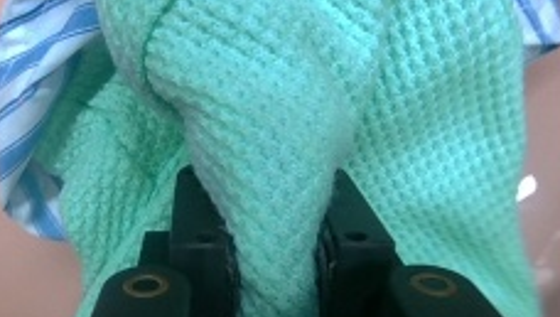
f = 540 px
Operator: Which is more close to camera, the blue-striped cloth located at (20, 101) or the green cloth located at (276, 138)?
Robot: For the blue-striped cloth located at (20, 101) versus the green cloth located at (276, 138), closer to the camera is the green cloth.
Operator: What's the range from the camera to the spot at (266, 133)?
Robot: In this image, the depth of the spot at (266, 133) is roughly 0.083m.
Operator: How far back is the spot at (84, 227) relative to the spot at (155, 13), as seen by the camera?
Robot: Depth-wise, the spot at (84, 227) exceeds the spot at (155, 13) by 0.023m.
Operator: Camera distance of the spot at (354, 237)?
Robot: From the lens, the spot at (354, 237) is about 0.083m away.
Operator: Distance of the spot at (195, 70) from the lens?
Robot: The camera depth at the spot at (195, 70) is 0.083m.
